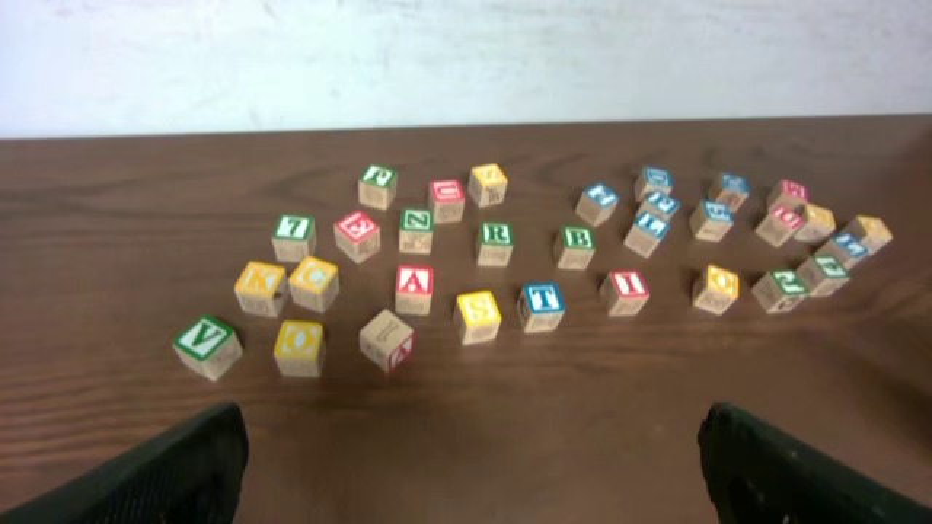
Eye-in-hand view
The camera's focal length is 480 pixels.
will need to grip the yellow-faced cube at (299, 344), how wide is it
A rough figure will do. 3 cm
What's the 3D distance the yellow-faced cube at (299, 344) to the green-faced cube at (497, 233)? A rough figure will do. 20 cm
